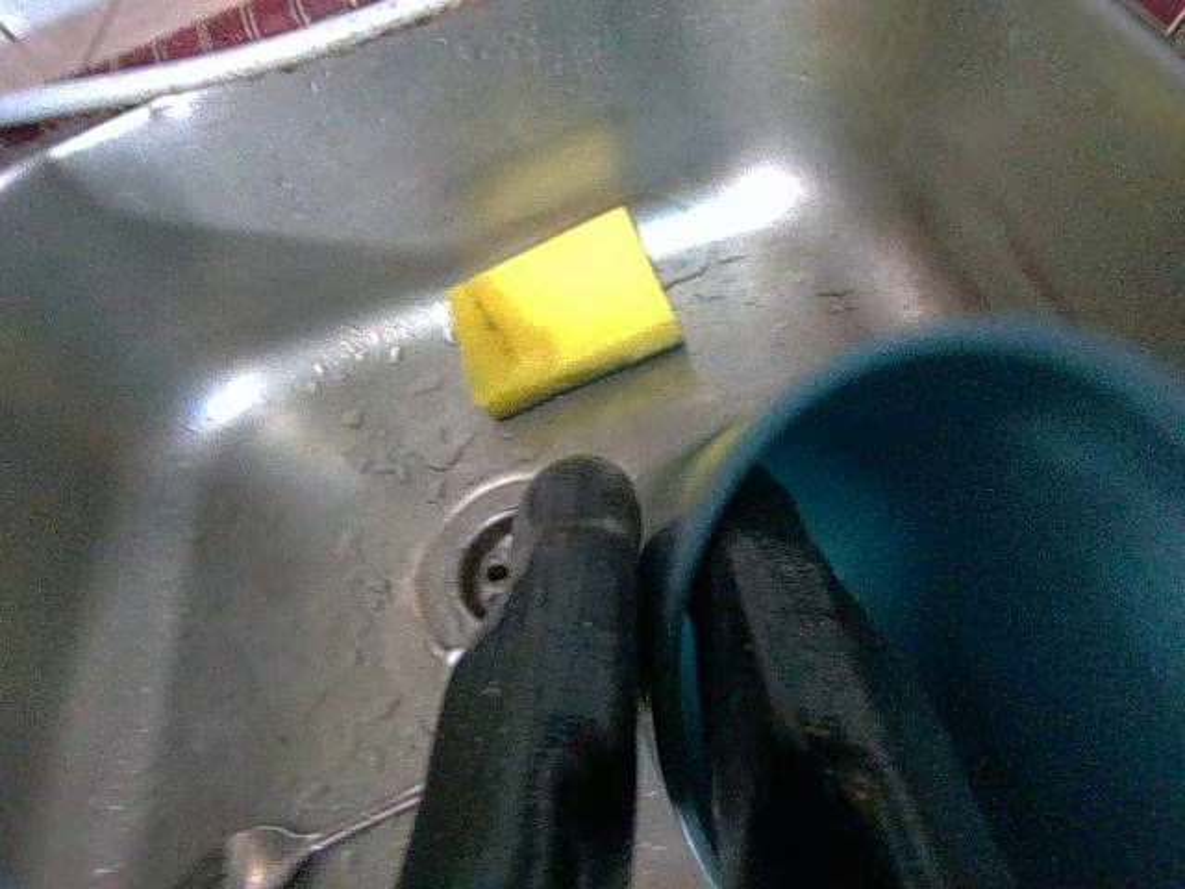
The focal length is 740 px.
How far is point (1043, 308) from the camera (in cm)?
21.5
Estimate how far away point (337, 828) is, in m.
0.265
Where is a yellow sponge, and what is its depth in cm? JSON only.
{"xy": [574, 310], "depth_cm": 32.0}
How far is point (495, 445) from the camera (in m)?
0.334
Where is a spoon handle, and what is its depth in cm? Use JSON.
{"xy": [400, 804], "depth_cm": 26.5}
